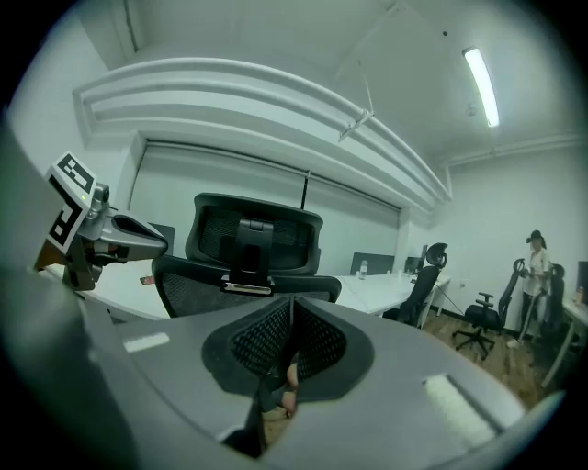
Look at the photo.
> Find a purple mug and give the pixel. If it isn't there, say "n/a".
n/a
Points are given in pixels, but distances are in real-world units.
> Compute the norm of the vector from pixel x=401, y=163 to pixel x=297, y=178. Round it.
1.1 m
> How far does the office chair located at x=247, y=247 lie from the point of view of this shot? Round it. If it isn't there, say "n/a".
0.2 m
